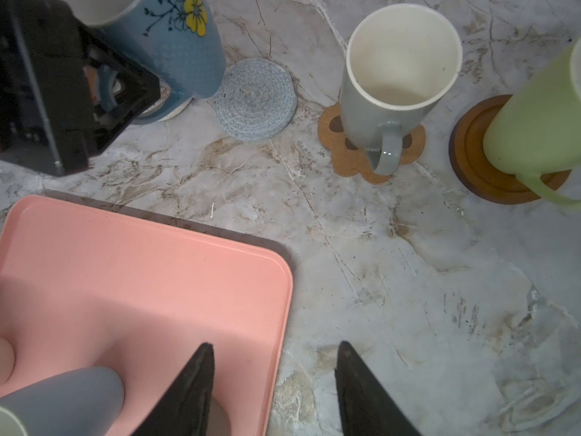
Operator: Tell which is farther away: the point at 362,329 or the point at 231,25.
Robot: point at 231,25
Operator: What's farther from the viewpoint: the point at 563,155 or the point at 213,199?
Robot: point at 213,199
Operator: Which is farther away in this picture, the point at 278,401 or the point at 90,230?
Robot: point at 90,230
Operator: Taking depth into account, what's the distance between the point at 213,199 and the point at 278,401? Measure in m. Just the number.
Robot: 0.219
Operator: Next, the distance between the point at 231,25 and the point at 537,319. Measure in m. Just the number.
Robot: 0.469
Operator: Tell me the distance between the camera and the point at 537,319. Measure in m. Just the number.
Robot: 0.250
